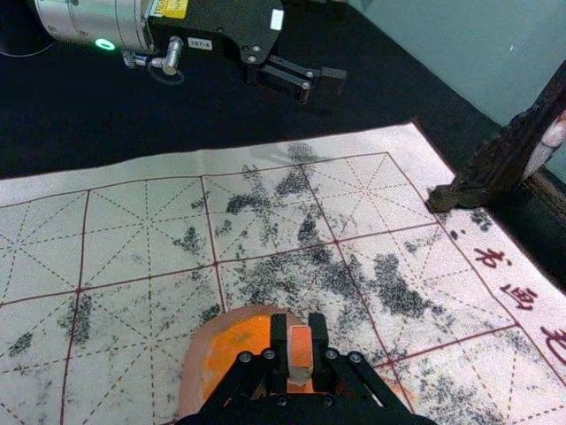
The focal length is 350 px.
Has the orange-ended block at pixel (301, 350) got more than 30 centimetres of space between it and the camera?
nope

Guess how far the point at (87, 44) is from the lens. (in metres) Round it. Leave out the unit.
0.27

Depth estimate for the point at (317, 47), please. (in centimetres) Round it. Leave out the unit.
54

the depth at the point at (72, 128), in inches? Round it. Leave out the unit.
14

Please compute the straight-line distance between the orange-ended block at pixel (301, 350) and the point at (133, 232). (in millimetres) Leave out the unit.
195

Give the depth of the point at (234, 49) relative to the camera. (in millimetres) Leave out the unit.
252

